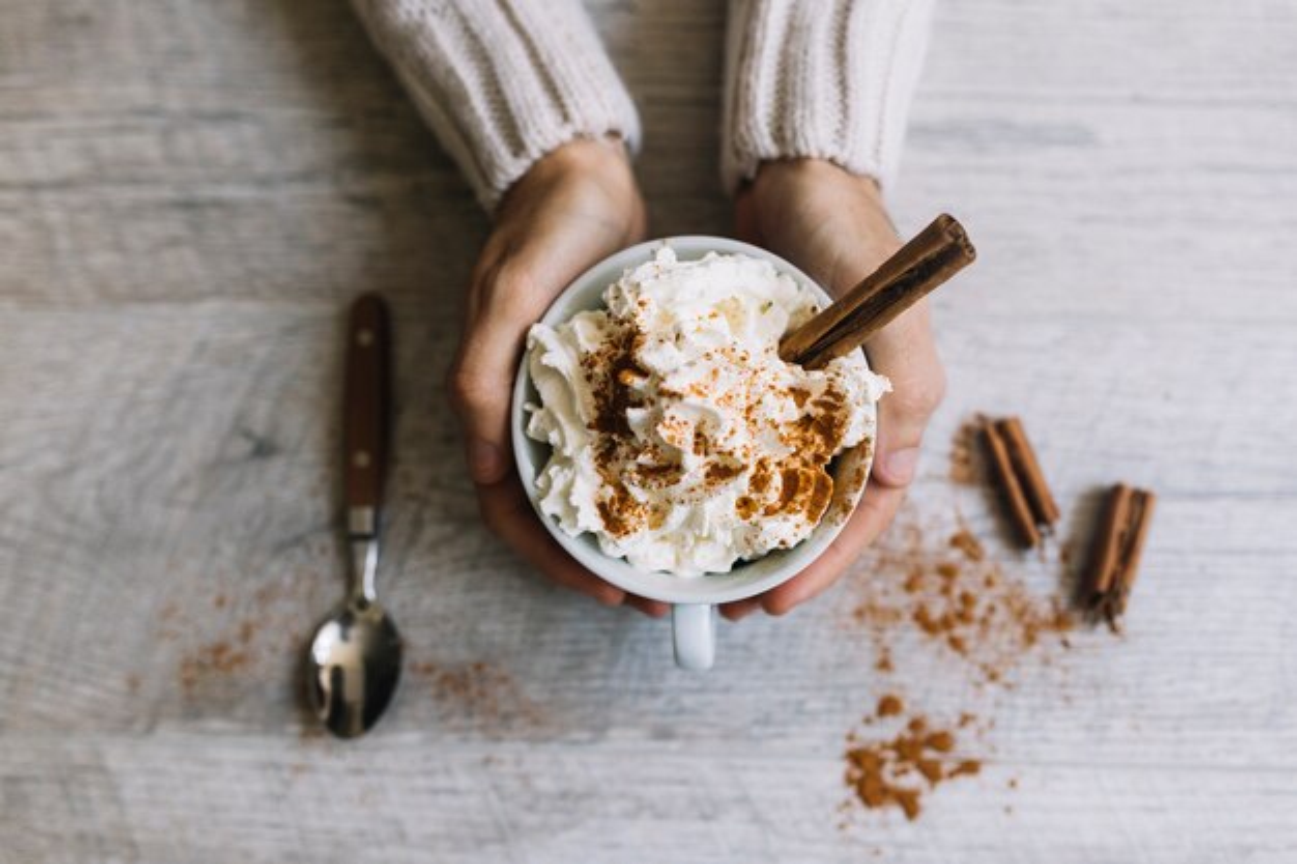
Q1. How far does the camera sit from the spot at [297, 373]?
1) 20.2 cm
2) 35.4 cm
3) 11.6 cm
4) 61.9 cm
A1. 4

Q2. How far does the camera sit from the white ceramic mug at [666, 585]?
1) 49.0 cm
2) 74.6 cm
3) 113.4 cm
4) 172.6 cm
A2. 1

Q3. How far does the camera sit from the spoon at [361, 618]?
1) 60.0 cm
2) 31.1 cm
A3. 1

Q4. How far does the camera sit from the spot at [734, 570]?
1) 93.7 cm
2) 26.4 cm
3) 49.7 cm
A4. 3

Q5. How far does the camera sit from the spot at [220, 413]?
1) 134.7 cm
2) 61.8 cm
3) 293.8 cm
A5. 2

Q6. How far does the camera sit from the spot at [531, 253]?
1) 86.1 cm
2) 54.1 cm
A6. 2

